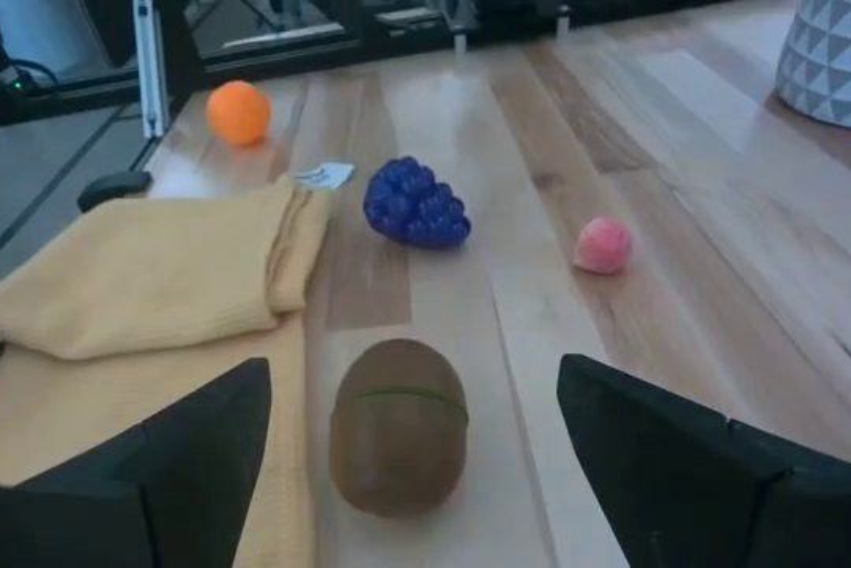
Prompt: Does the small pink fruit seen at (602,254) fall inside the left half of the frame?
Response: no

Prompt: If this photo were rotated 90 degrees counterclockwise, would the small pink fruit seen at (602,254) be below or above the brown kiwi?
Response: above

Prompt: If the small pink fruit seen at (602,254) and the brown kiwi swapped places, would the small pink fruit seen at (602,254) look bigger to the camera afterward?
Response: yes

